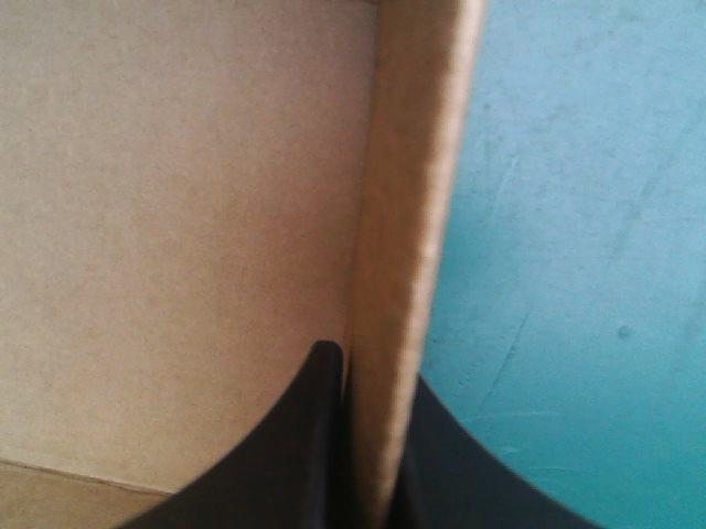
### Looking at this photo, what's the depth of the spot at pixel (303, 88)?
about 168 mm

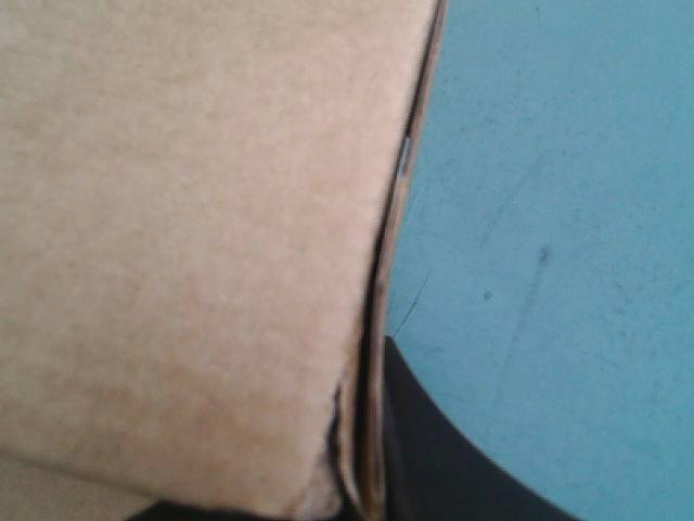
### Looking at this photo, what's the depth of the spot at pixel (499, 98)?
about 298 mm

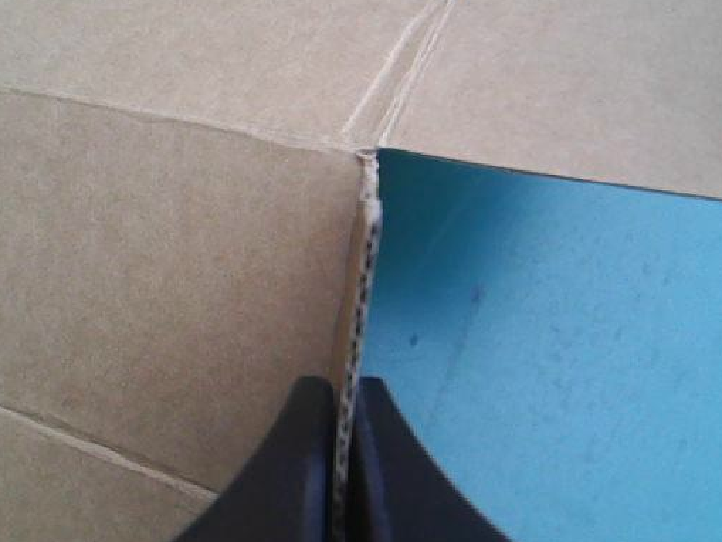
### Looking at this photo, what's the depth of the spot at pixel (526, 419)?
about 327 mm

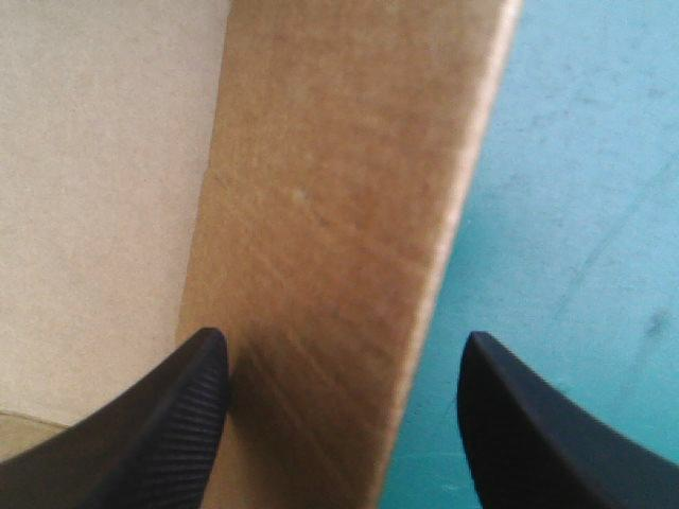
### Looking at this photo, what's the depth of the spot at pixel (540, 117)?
about 167 mm

